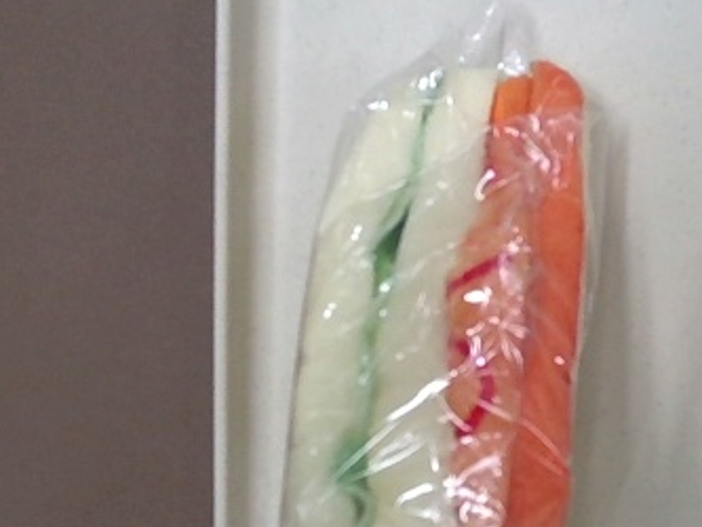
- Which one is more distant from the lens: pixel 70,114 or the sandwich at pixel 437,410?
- pixel 70,114
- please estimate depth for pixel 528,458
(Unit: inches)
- approximately 4.0 inches
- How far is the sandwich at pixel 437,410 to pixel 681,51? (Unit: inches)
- approximately 4.3 inches
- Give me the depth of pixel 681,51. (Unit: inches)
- approximately 6.6 inches
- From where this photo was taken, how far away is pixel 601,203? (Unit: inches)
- approximately 6.9 inches
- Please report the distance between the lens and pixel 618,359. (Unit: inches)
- approximately 7.1 inches
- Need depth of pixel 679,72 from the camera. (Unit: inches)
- approximately 6.6 inches
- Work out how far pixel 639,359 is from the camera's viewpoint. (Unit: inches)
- approximately 7.0 inches
